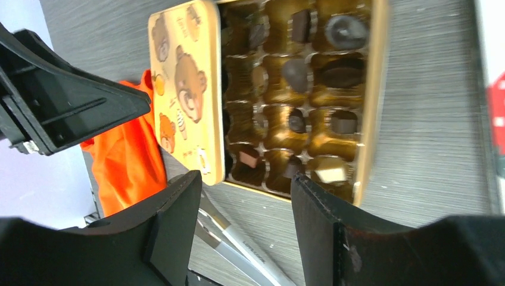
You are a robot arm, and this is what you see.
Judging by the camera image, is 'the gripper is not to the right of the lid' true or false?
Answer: False.
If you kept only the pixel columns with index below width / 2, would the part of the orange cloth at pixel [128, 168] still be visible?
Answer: Yes.
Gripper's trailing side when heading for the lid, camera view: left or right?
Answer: Right.
